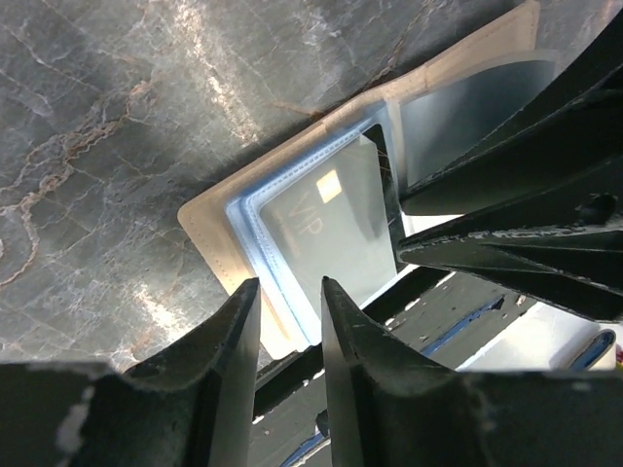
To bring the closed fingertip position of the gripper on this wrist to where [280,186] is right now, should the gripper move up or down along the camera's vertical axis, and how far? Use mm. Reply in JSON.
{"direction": "up", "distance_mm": 35}

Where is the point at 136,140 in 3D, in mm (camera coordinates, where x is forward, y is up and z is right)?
(119, 27, -50)

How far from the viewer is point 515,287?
0.162 meters

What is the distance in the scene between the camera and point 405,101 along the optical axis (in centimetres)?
16.1

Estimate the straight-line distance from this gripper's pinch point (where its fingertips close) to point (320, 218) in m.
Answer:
0.029

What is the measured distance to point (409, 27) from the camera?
14.8 cm

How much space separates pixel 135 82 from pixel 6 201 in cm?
4.7

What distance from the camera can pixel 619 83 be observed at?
0.116m

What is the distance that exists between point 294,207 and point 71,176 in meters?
0.071

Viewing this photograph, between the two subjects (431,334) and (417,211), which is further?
(431,334)

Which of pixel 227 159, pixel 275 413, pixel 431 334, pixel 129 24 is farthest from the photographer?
pixel 431 334

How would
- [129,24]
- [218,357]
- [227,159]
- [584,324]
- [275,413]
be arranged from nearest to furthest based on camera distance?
[218,357] → [129,24] → [227,159] → [275,413] → [584,324]

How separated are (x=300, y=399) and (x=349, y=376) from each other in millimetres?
183

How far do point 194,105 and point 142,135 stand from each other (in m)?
0.017

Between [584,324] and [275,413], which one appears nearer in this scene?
[275,413]

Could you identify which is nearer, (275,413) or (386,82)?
(386,82)

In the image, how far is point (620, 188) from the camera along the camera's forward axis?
0.106 m

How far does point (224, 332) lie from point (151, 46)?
76 mm

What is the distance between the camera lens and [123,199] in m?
0.126

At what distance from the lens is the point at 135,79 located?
0.363 ft

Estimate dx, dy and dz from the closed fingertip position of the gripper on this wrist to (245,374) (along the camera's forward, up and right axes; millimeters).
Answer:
(-55, -12, -7)

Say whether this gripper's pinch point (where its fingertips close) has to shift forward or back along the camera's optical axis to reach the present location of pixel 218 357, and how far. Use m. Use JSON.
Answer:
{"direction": "back", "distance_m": 0.070}

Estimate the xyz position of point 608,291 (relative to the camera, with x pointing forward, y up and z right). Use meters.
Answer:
(0.150, -0.020, 0.104)

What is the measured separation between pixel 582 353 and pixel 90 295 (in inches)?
21.44

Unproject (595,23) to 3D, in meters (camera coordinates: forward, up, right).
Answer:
(0.201, 0.098, 0.132)

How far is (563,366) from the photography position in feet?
1.624

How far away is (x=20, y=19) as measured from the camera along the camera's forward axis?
9.2cm
